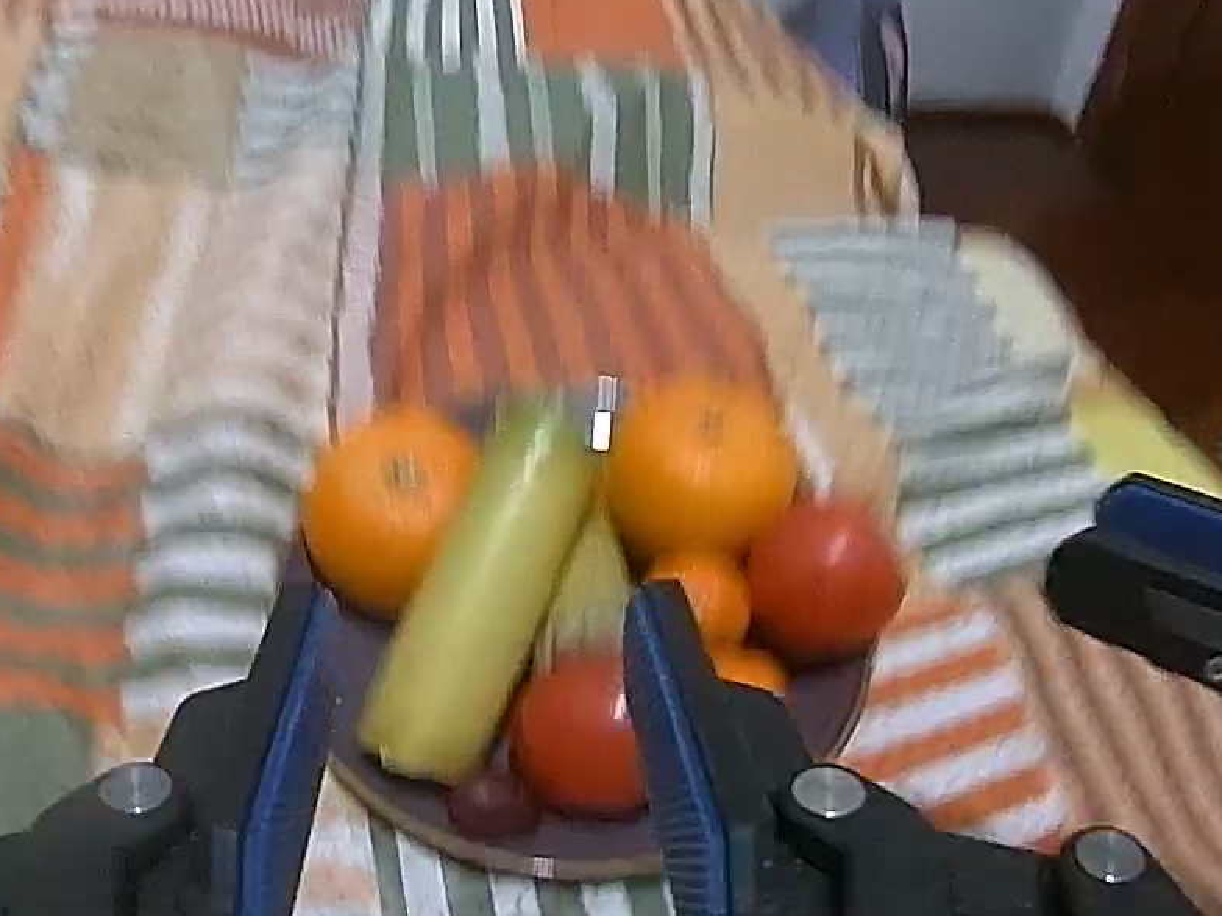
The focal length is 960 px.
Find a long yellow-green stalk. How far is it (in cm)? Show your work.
Location: (478, 593)
Edges: (404, 774), (565, 410)
Size in pixels = sqrt((565 - 404)^2 + (774 - 410)^2) = 398 px
True size ≈ 10.9 cm
Depth = focal length * true size / size in pixels = 960 * 10.9 / 398 = 26.3 cm
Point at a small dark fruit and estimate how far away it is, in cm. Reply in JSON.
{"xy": [489, 807], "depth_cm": 23.4}
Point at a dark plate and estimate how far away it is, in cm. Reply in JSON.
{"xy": [843, 702], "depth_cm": 26.6}
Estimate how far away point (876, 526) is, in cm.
26.9
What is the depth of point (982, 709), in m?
0.28
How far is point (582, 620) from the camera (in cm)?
26.4
